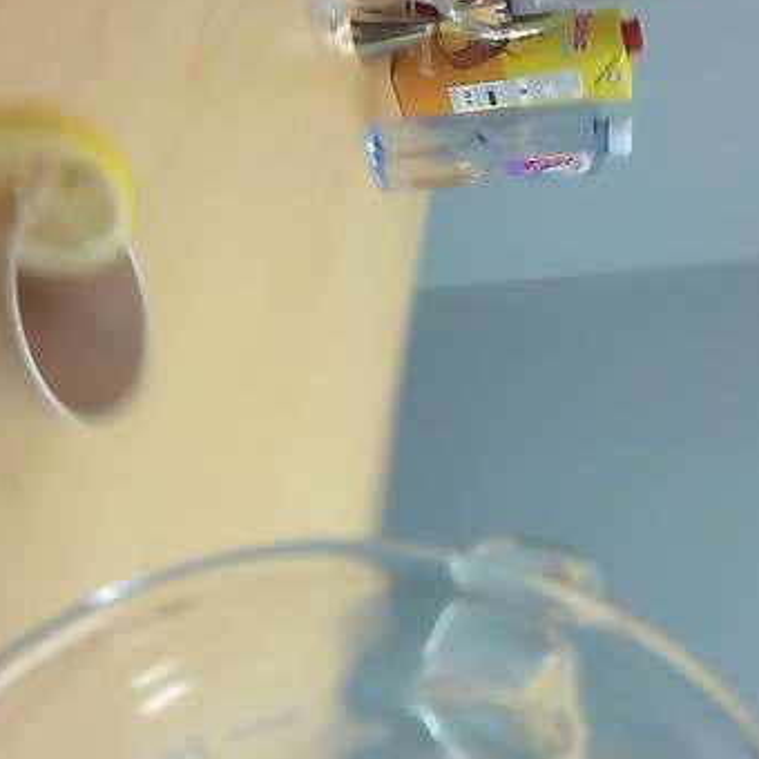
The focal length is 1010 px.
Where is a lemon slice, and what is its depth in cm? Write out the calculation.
Position in the image: (39, 175)
Edges: (10, 228), (98, 130)
Size in pixels = sqrt((98 - 10)^2 + (228 - 130)^2) = 132 px
True size ≈ 4.0 cm
Distance = focal length * true size / size in pixels = 1010 * 4.0 / 132 = 30.6 cm
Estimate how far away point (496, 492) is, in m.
2.15
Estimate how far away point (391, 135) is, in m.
0.93
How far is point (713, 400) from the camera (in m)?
2.22
